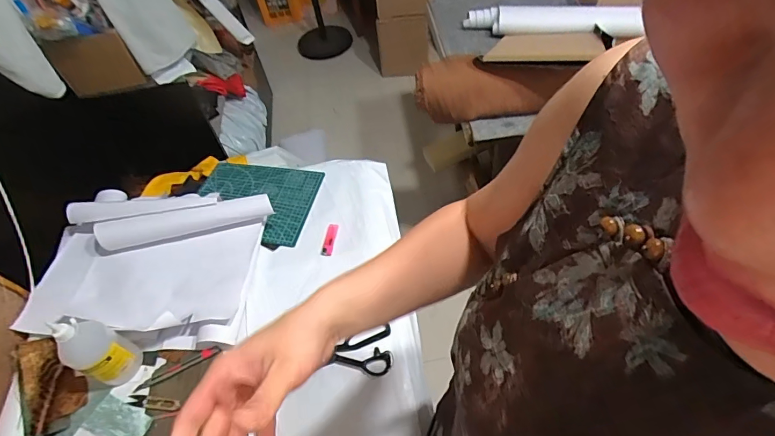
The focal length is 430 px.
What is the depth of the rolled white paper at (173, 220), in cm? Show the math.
Edge pixels: (96, 239), (271, 208)
True size ≈ 37.3 cm
Size in pixels = √((271 - 96)² + (239 - 208)²) = 178 px
Distance = focal length · true size / size in pixels = 430 · 37.3 / 178 = 90.1 cm
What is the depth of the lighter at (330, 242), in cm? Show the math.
Edge pixels: (334, 223), (325, 256)
True size ≈ 7.3 cm
Size in pixels = √((334 - 325)² + (256 - 223)²) = 34 px
Distance = focal length · true size / size in pixels = 430 · 7.3 / 34 = 92.3 cm
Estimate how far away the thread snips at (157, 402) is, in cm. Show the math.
Edge pixels: (128, 401), (180, 408)
True size ≈ 9.2 cm
Size in pixels = √((180 - 128)² + (408 - 401)²) = 52 px
Distance = focal length · true size / size in pixels = 430 · 9.2 / 52 = 76.1 cm
